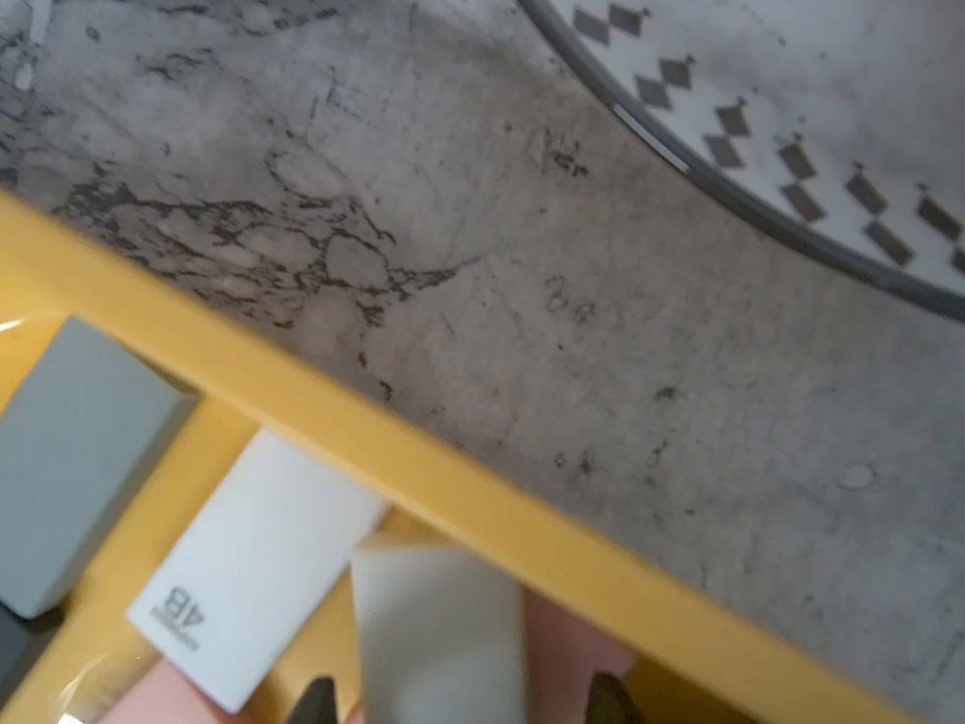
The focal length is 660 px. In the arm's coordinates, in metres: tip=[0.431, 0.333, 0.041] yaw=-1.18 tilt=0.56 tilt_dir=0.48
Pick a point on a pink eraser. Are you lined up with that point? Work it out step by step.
Pink eraser: pixel (565, 658)
Going straight down, the gripper lands at: (468, 722)
Error right in the picture ≈ 0.014 m
Error up in the picture ≈ 0.006 m
Picture right, in the arm's axes = (cos(yaw), sin(yaw)) = (cos(-1.18), sin(-1.18)) = (0.381, -0.925)
Picture up, in the arm's axes = (-sin(yaw), cos(yaw)) = (0.925, 0.381)
Move = error right × picture right + error up × picture up = 0.014 × (0.381, -0.925) + 0.006 × (0.925, 0.381) = (0.011, -0.011) m
Target = tip + move = (0.431, 0.333) + (0.011, -0.011) = (0.442, 0.322) m
Distance to move = √(0.011² + (-0.011)²) = 0.016 m
Lined up (within 0.02 m)? 0.016 < 0.02, so yes
